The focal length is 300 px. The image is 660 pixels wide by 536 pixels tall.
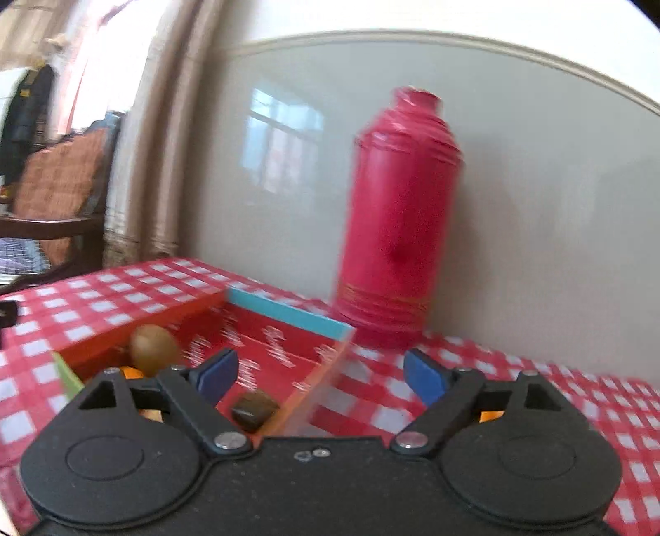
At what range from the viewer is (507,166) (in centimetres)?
42.0

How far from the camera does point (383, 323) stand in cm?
39.6

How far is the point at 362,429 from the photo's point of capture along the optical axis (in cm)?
24.9

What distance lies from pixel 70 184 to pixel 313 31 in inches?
34.86

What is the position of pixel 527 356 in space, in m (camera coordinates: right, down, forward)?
(0.364, 0.135, 0.445)

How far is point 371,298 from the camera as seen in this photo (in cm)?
39.5

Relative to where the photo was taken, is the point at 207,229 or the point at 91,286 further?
the point at 207,229

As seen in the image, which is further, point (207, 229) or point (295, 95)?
point (207, 229)

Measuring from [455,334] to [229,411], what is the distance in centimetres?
40.8

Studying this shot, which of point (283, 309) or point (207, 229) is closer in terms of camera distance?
point (283, 309)

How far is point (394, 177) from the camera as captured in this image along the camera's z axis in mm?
349

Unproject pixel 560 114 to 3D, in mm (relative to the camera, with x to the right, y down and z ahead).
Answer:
(415, -290, 353)

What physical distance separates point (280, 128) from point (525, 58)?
1.711ft

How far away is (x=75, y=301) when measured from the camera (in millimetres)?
343

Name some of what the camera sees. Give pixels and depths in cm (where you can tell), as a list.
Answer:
- kiwi [153, 349]: 22.3 cm
- orange [491, 414]
- dark fruit [254, 410]: 21.6 cm

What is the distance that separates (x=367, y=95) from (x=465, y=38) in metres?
0.235

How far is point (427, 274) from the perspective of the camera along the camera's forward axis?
0.392 metres

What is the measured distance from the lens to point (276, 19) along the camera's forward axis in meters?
0.551
